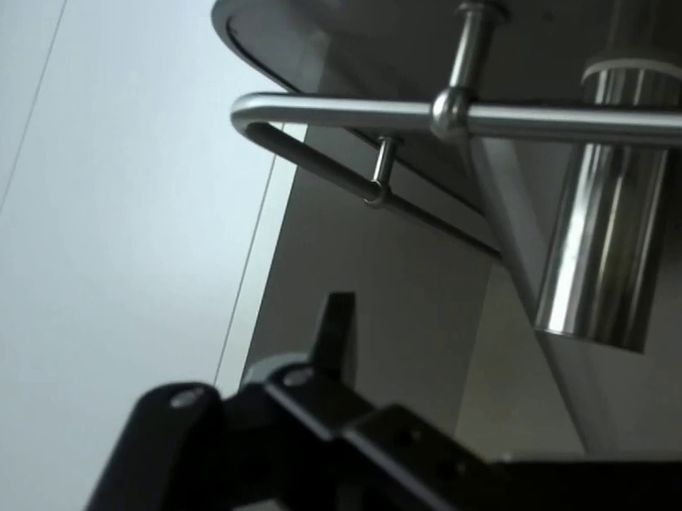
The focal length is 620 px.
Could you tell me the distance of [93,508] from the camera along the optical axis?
0.290ft

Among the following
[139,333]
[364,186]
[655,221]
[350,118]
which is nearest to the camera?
[655,221]

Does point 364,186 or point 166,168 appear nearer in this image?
point 364,186

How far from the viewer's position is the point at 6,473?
0.468m

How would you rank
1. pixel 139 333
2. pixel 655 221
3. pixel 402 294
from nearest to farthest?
pixel 655 221
pixel 139 333
pixel 402 294

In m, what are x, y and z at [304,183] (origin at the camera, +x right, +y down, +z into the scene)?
(-0.021, -0.043, 0.374)

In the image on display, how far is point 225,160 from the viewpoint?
1.330ft

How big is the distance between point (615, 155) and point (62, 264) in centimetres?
42.3

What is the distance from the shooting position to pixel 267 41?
22.7cm

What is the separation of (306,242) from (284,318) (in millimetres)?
47

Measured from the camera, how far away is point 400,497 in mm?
84

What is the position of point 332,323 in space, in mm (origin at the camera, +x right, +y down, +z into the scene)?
(-2, 15, 139)

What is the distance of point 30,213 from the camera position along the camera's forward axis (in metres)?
0.518

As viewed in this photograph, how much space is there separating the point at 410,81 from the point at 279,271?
0.556 ft

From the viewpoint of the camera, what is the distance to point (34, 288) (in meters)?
0.495

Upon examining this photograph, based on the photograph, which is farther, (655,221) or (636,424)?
(636,424)

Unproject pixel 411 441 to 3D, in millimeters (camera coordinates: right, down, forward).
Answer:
(10, 27, 90)

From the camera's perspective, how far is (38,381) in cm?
47.0

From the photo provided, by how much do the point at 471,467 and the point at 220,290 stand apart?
31.4cm

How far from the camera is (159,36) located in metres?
0.472

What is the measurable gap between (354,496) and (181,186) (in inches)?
13.98

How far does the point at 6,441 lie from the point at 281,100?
397mm

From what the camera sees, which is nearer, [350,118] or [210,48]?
[350,118]
